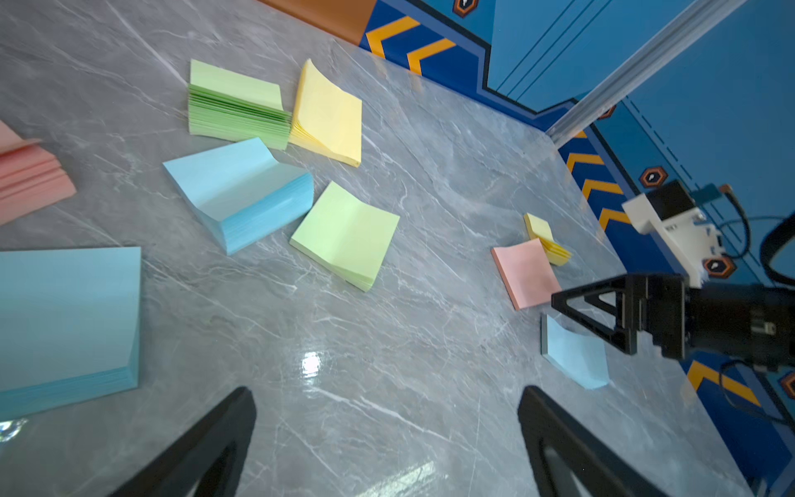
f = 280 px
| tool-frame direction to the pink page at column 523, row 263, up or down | down |
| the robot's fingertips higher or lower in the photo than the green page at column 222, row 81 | lower |
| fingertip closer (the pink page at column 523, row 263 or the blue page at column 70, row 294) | the blue page |
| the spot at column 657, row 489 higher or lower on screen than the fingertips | lower |
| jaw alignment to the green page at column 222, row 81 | 15.3 centimetres left, then 9.7 centimetres up |
